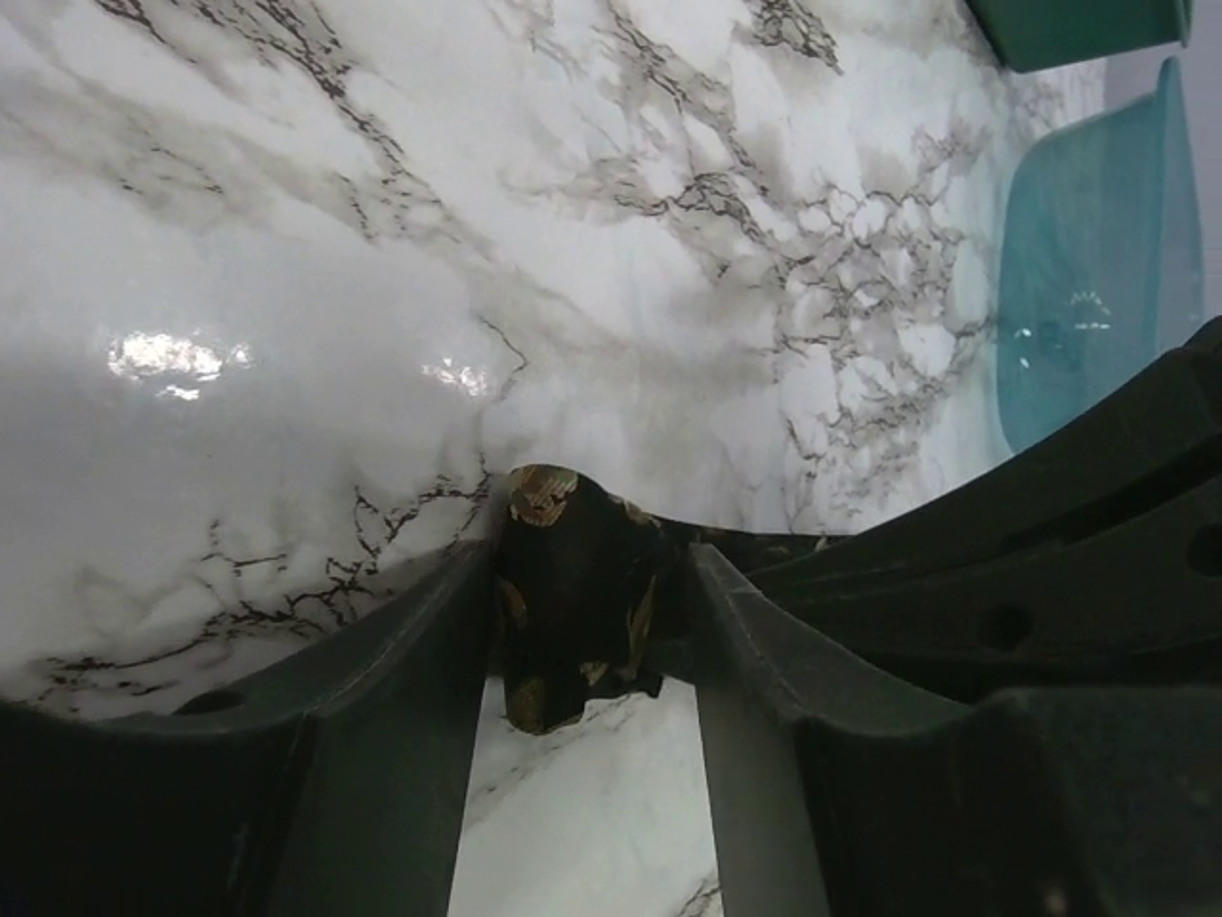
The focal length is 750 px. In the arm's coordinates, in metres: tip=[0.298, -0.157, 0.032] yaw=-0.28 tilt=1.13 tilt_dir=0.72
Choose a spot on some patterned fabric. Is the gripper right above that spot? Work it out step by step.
Patterned fabric: at (587, 564)
Where the gripper would land: (584, 561)
Offset right in the image ≈ -0.004 m
Offset up in the image ≈ 0.000 m
Image right, in the arm's axes = (cos(yaw), sin(yaw)) = (cos(-0.28), sin(-0.28)) = (0.961, -0.276)
Image up, in the arm's axes = (-sin(yaw), cos(yaw)) = (0.276, 0.961)
Move = offset right · image right + offset up · image up = -0.004 · (0.961, -0.276) + 0.000 · (0.276, 0.961) = (-0.004, 0.001) m
Target = tip + move = (0.298, -0.157) + (-0.004, 0.001) = (0.294, -0.156) m
Distance to move = √((-0.004)² + 0.001²) = 0.004 m
Lined up (within 0.02 m)? 0.004 < 0.02, so yes
